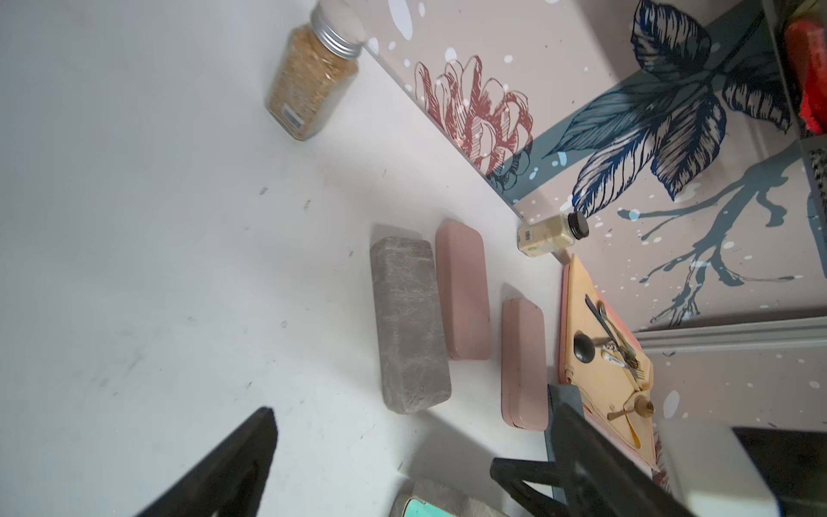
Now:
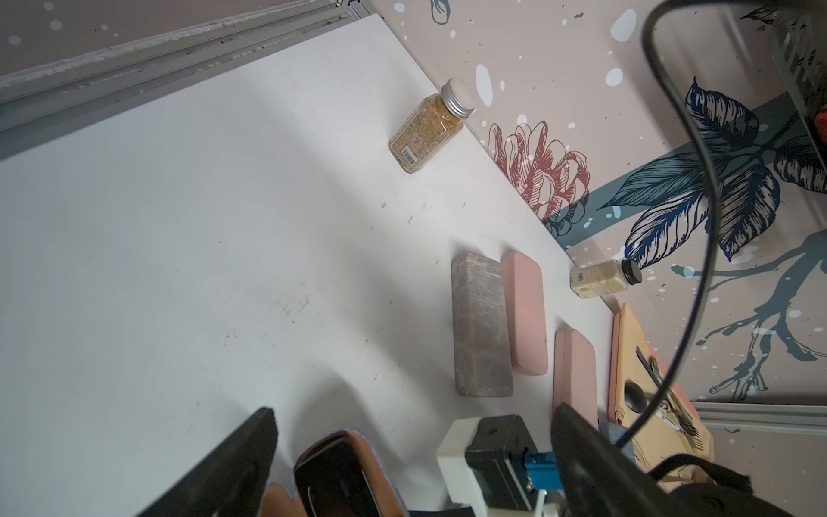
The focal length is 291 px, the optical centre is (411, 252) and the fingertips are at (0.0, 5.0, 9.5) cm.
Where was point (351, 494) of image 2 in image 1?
out of view
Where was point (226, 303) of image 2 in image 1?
out of view
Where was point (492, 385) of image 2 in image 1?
[425, 395]
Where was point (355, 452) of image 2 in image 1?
out of view
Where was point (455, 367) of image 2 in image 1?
[382, 380]
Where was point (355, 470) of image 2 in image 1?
out of view
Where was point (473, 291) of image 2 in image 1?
[395, 287]
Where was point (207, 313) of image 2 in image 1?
out of view
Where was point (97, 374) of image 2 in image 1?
out of view
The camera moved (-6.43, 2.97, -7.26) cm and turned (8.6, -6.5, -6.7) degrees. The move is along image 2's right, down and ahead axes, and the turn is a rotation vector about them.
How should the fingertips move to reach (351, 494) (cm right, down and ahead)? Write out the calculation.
Match in image 1: out of view, so can't triangulate
Depth ≈ 16.7 cm
Right of the camera ≈ -3.5 cm
Down from the camera ≈ 13.0 cm
Offset = (right, down, depth) - fingertips = (-3.5, 13.0, 16.7) - (0.0, 5.0, 9.5) = (-3.5, 8.0, 7.2) cm
Between the fingers? no
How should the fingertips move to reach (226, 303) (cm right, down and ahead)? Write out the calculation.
Match in image 1: out of view, so can't triangulate
Depth ≈ 23.2 cm
Right of the camera ≈ -14.8 cm
Down from the camera ≈ 3.8 cm
Offset = (right, down, depth) - fingertips = (-14.8, 3.8, 23.2) - (0.0, 5.0, 9.5) = (-14.8, -1.2, 13.7) cm
Between the fingers? no
